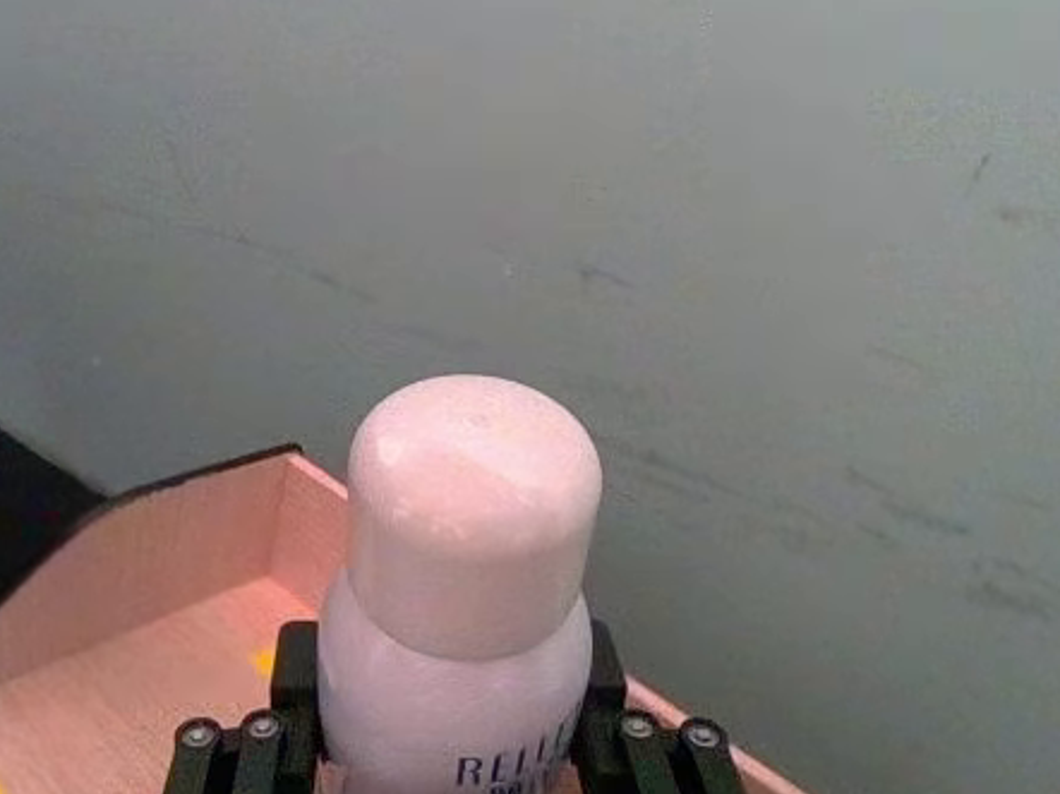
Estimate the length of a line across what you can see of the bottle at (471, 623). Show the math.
Physical size ≈ 3.9 cm
Opposite edges: (322, 614), (588, 630)
Size in pixels = √((588 − 322)² + (630 − 614)²) = 266 px
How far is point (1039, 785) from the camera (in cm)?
29.5
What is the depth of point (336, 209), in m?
0.41
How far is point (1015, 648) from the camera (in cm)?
29.0
